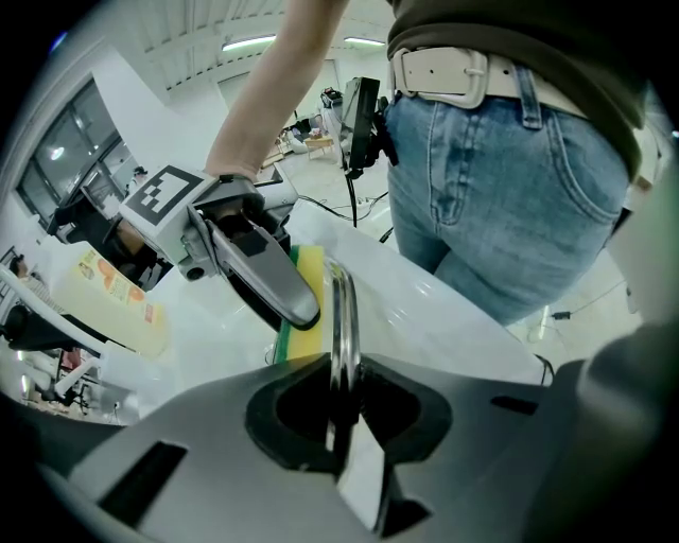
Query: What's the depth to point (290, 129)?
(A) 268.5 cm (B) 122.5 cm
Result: A
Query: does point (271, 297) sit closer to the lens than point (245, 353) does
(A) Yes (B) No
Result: A
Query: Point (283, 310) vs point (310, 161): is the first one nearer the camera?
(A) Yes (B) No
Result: A
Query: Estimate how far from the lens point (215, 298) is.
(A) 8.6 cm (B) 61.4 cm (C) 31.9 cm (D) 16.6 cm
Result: C
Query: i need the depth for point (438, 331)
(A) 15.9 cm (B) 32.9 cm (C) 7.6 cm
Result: A
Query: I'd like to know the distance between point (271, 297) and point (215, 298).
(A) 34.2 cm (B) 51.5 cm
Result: A
